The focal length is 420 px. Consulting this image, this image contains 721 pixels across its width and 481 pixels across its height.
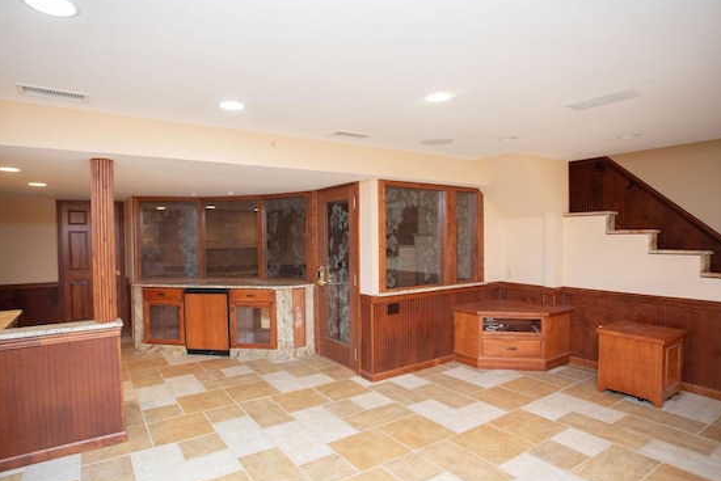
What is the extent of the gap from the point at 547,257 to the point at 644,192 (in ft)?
4.22

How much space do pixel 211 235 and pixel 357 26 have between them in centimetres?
496

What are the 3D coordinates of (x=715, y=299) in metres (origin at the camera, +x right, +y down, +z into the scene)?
(3.39, 0.57, 4.13)

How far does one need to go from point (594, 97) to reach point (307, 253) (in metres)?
3.76

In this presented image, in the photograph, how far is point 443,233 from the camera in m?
5.20

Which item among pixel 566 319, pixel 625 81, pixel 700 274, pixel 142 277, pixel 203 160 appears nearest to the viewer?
pixel 625 81

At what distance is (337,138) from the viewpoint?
388 cm

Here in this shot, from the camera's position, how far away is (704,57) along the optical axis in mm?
2210

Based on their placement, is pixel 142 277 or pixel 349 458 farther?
pixel 142 277

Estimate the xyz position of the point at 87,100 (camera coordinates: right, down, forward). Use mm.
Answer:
(-1751, -897, 2701)

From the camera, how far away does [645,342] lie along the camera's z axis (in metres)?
3.89

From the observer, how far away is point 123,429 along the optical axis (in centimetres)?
322

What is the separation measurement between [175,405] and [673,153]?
633 cm

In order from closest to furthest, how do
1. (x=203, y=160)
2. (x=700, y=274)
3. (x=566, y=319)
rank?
(x=203, y=160) → (x=700, y=274) → (x=566, y=319)

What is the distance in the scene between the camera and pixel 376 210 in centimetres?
455

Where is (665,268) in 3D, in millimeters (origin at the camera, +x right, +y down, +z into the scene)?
(3156, 288, 4469)

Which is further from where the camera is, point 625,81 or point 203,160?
point 203,160

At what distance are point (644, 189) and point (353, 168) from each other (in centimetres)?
346

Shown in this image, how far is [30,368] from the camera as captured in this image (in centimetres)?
293

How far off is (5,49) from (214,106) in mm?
1122

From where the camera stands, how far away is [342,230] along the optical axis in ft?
16.7

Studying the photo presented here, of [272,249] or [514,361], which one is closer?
[514,361]

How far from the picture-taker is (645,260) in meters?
4.60
